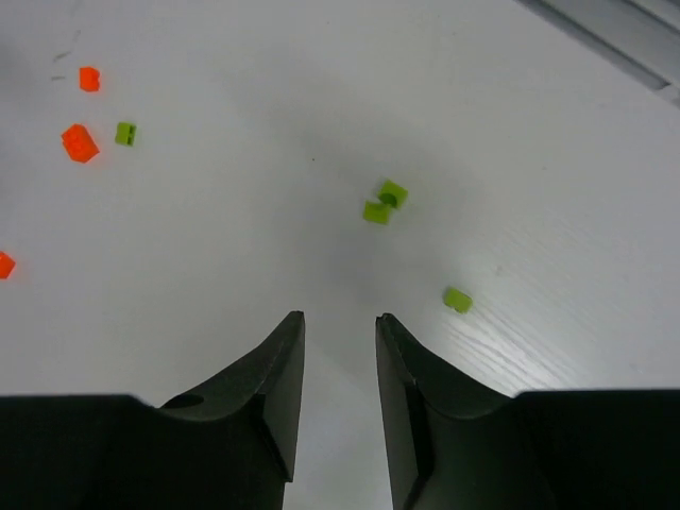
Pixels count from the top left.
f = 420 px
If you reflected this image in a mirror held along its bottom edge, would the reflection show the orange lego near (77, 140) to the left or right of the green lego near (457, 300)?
left
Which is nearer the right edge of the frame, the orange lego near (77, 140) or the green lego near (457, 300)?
the green lego
